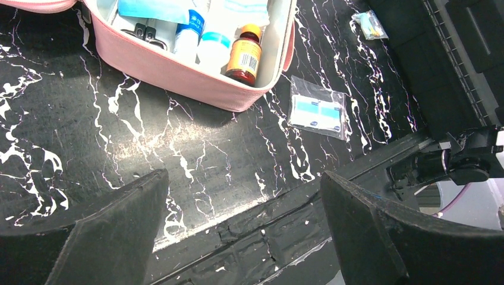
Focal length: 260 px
**Question:** Along the camera's left-right direction, which way would the brown bottle at (245, 51) have to move to get closer to the kit: left or right? Format: JSON
**Answer:** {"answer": "left"}

**Question:** Annotating this image, I draw a line starting at the kit and ending at the gripper. Does it head left or right? Format: JSON
**Answer:** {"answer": "right"}

